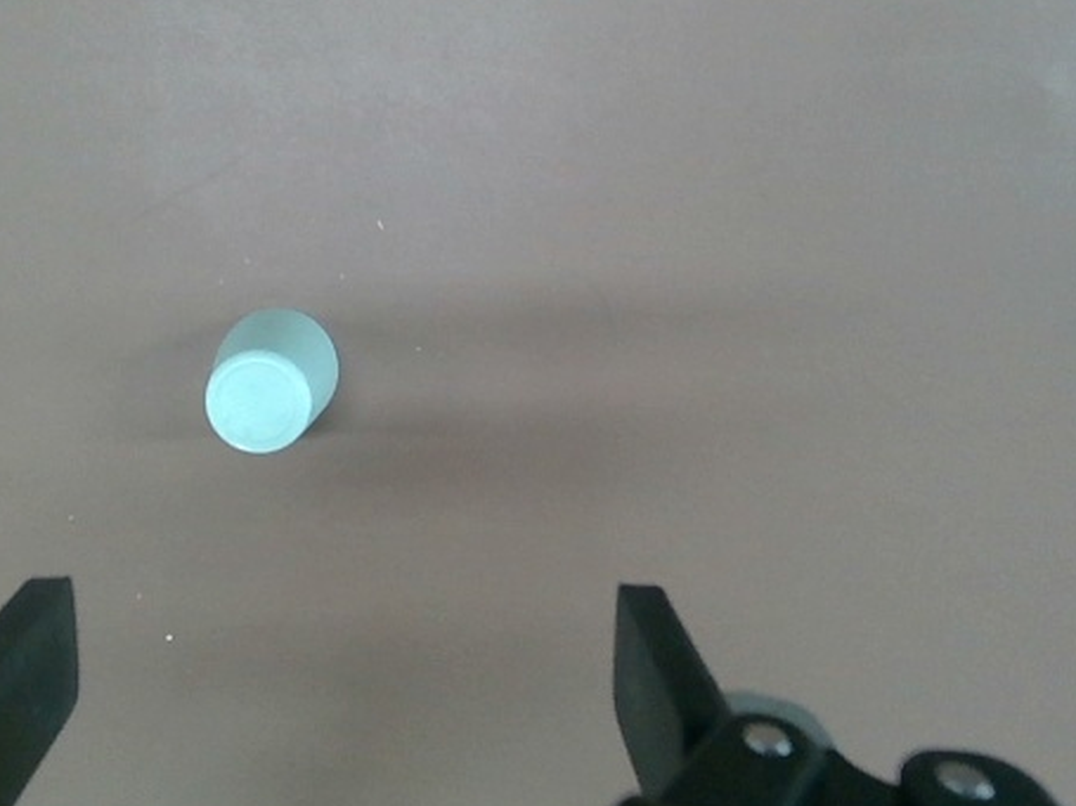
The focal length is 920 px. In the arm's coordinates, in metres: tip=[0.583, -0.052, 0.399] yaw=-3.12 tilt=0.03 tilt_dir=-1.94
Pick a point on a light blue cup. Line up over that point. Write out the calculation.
Light blue cup: pixel (275, 374)
Where the gripper would land: (384, 311)
Offset right in the picture ≈ -0.056 m
Offset up in the picture ≈ -0.022 m
Picture right, in the arm's axes = (cos(yaw), sin(yaw)) = (cos(-3.12), sin(-3.12)) = (-1.000, -0.022)
Picture up, in the arm's axes = (-sin(yaw), cos(yaw)) = (0.022, -1.000)
Move = offset right × picture right + offset up × picture up = -0.056 × (-1.000, -0.022) + (-0.022) × (0.022, -1.000) = (0.056, 0.023) m
Goal = tip + move = (0.583, -0.052) + (0.056, 0.023) = (0.639, -0.029) m
Distance to move = √(0.056² + 0.023²) = 0.061 m
Lined up before the move (within 0.02 m)? 0.061 ≥ 0.02, so no
